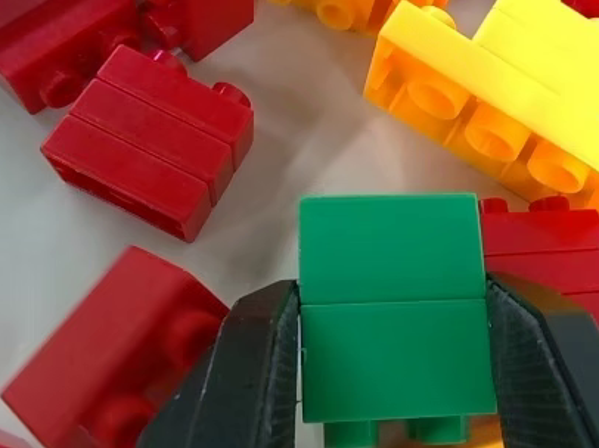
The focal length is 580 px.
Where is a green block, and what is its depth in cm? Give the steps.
Position in the image: (369, 248)
Edge pixels: (300, 251), (480, 245)
Span in the image = sqrt((480 - 300)^2 + (251 - 245)^2) = 180 px
True span ≈ 3.0 cm
Distance = focal length * true span / span in the image = 580 * 3.0 / 180 = 9.7 cm
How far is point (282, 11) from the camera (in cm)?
13.9
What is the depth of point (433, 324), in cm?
9.5
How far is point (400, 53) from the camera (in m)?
0.112
